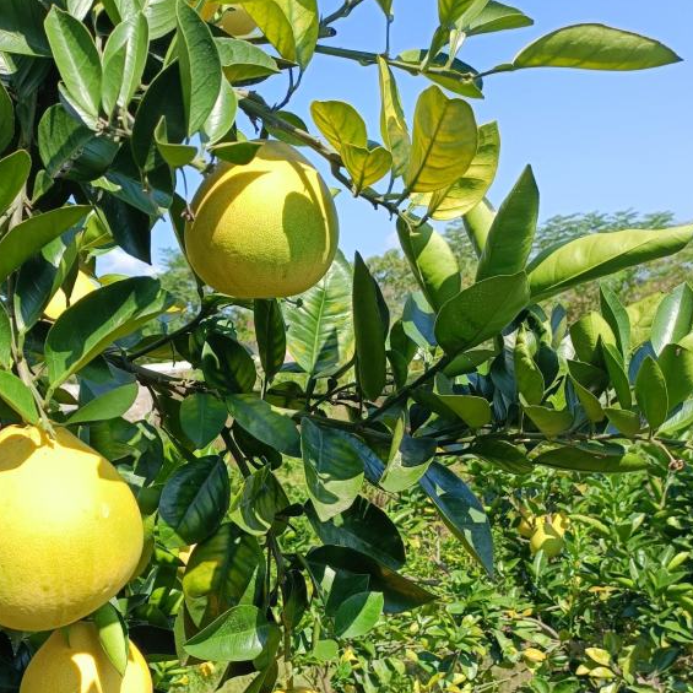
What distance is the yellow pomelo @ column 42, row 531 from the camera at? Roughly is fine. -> 77 centimetres
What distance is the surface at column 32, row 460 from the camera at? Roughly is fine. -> 80 centimetres
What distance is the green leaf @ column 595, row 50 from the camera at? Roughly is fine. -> 89 centimetres
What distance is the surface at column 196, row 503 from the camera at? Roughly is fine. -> 103 centimetres
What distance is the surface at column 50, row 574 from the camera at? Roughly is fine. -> 78 centimetres
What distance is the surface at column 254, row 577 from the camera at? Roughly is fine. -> 105 centimetres
